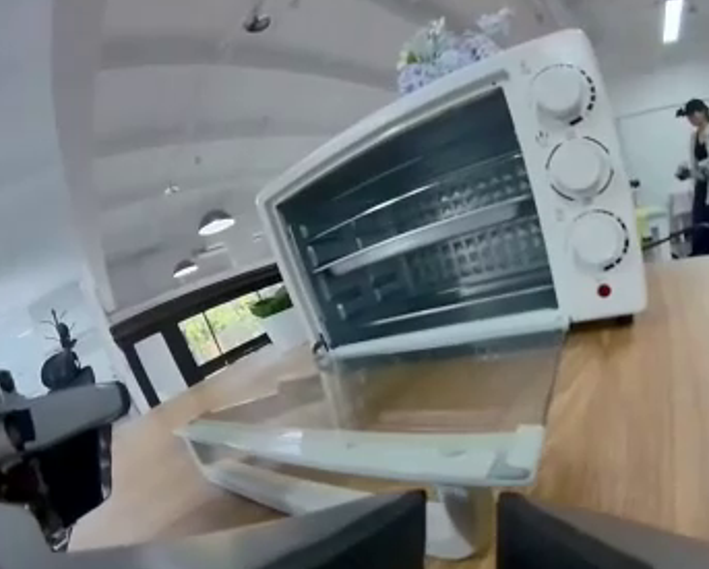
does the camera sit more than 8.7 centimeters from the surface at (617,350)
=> yes
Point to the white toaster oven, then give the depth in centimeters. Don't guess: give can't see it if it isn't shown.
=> (457,201), 31 centimeters
